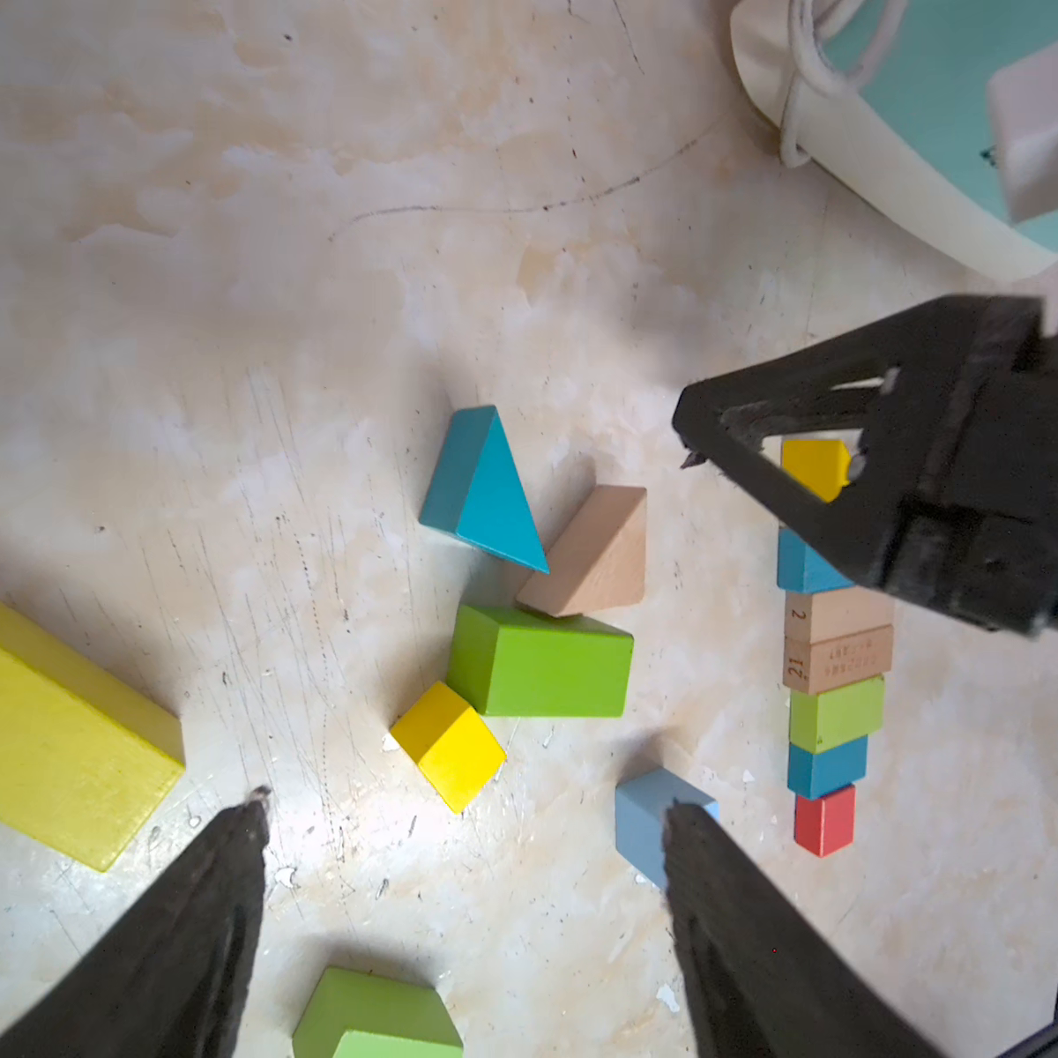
Q: distance between the light blue cube near 645,816 and the yellow cube near 448,747 (m)? Answer in JSON.

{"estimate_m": 0.11}

How long is it, the green block (m)? Answer in JSON.

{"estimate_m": 0.07}

Kindly provide the distance between the teal wedge near 481,495 and the green block near 539,659. [m] Answer in JSON.

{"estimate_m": 0.06}

